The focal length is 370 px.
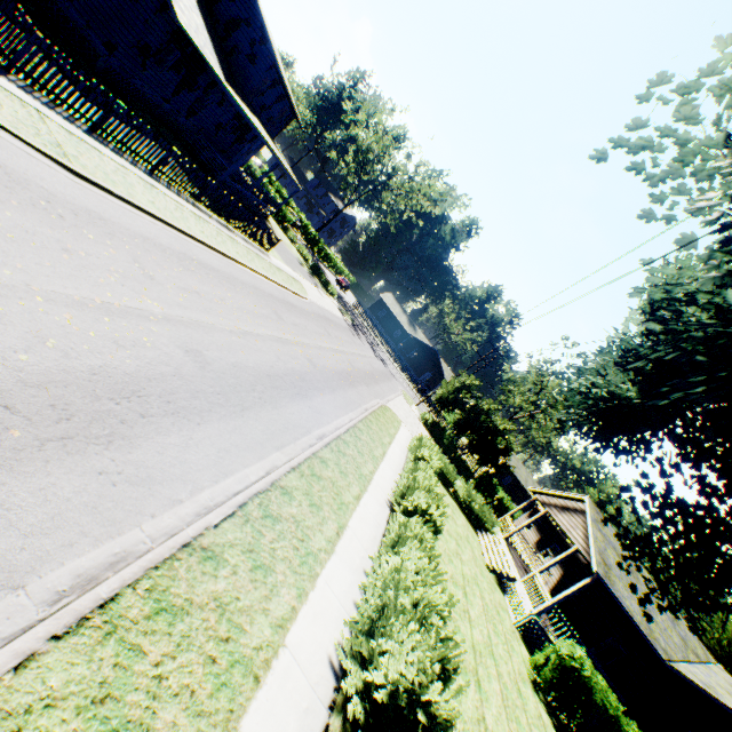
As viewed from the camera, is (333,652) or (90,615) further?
(333,652)

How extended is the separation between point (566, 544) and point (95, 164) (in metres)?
34.3

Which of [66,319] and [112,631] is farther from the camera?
[66,319]

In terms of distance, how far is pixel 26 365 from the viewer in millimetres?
4711

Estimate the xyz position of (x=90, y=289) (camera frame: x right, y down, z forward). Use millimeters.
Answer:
(-5044, -1395, 6711)

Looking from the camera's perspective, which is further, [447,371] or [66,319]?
[447,371]

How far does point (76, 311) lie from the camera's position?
6.05m

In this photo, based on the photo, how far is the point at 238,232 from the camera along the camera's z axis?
20.2 metres

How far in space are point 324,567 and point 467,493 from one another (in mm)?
19559

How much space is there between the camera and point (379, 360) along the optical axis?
39781 millimetres

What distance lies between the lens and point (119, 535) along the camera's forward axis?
4.34m

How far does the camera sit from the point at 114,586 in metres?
3.85

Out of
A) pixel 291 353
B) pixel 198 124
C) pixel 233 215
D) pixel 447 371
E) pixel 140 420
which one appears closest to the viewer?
pixel 140 420

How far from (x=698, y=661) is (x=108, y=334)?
28.0 meters

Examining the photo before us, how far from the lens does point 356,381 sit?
22.1 m

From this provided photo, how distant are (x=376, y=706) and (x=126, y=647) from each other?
3861mm

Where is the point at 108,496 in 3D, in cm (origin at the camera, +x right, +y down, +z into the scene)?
(-319, 162, 453)

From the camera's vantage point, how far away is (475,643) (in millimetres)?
11555

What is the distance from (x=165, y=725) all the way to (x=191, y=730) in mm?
305

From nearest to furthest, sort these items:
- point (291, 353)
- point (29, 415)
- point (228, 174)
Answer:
point (29, 415), point (291, 353), point (228, 174)

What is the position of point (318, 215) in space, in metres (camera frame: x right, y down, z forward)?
(-9.43, -29.90, 72.75)

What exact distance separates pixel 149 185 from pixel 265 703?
1471 cm

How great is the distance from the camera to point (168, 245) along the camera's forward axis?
11148 millimetres
